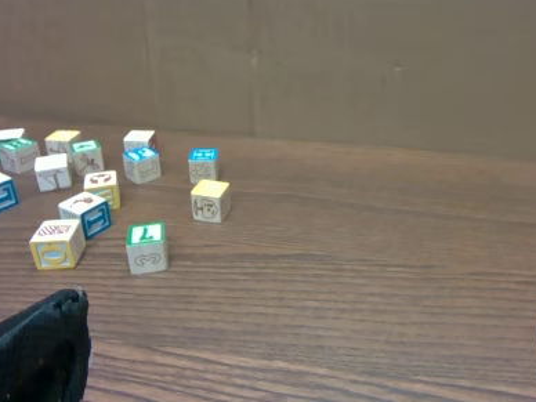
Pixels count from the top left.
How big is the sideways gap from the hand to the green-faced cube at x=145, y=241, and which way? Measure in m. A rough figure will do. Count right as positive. -0.15
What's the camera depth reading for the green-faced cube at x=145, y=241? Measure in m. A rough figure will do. 0.37
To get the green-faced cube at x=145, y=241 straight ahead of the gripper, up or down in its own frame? down
